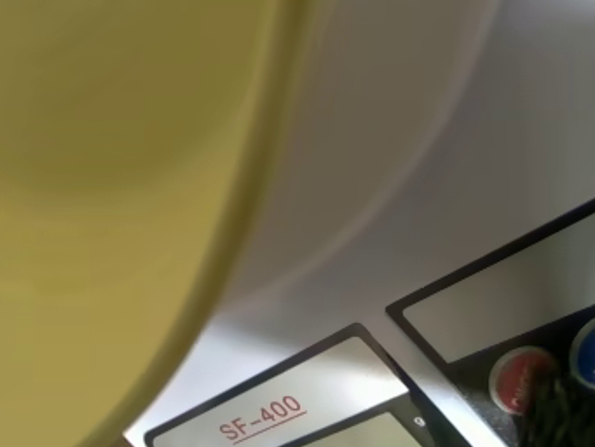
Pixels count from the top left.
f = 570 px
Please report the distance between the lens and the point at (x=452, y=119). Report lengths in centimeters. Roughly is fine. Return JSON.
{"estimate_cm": 8}
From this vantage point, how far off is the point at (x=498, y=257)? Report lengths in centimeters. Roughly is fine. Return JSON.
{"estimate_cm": 9}
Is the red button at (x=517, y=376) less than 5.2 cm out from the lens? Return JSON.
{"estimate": false}
